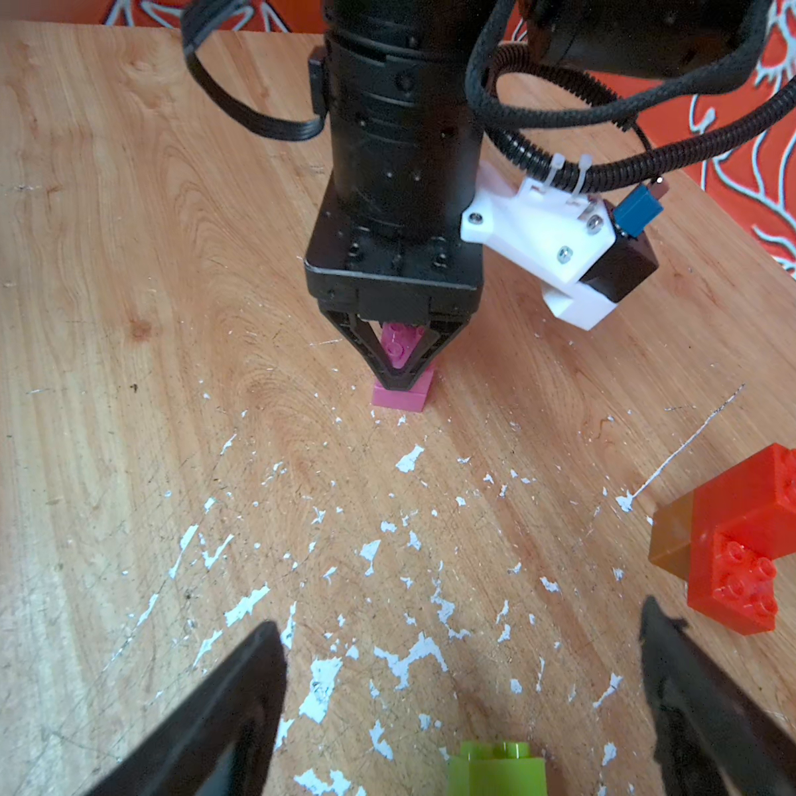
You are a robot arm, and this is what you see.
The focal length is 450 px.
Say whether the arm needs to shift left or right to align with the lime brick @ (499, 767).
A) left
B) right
B)
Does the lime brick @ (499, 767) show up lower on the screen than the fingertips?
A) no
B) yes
B)
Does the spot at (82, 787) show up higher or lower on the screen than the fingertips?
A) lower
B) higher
A)
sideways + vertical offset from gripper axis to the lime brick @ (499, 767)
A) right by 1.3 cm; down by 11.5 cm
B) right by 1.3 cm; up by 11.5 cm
A)
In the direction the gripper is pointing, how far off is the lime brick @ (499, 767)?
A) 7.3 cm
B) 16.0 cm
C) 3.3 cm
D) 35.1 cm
C)
